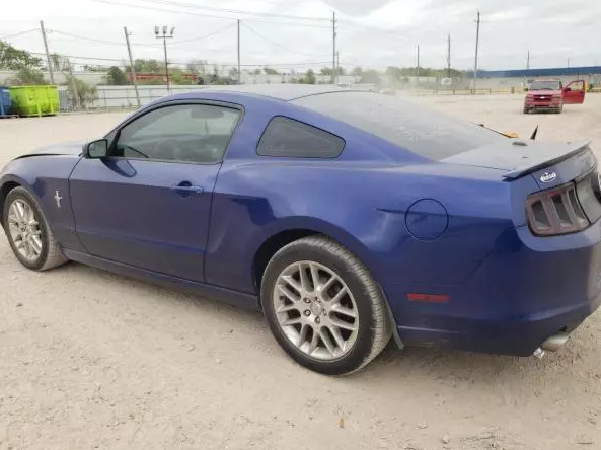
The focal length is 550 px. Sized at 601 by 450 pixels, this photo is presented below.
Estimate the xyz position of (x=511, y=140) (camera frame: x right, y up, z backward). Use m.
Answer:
(1.29, 0.52, -3.37)

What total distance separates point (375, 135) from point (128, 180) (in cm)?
168

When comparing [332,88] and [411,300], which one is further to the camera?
[332,88]

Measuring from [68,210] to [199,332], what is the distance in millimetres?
1457

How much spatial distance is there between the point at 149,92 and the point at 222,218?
51.6 meters

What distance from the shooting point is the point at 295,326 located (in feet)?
9.77

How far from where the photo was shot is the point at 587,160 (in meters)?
2.78

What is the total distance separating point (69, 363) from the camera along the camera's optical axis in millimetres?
3052

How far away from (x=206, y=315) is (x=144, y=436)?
125cm

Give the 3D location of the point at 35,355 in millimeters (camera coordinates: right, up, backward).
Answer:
(-1502, -739, -3152)

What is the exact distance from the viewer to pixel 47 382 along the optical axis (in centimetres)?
286

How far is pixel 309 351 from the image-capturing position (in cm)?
289

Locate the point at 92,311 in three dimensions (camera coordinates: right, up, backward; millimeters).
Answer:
(-1397, -582, -3725)

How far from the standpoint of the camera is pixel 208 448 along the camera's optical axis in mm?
2354

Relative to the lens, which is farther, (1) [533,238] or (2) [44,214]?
(2) [44,214]

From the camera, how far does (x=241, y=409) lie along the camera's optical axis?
2.62 metres

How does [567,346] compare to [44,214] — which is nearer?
[567,346]

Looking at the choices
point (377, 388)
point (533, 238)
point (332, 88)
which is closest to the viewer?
point (533, 238)

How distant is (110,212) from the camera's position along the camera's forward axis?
12.1 ft

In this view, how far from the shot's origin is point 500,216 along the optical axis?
226cm

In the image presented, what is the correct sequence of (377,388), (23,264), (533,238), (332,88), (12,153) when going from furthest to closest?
(12,153)
(23,264)
(332,88)
(377,388)
(533,238)

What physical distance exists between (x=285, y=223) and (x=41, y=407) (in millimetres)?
1463

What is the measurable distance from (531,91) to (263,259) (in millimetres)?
25615
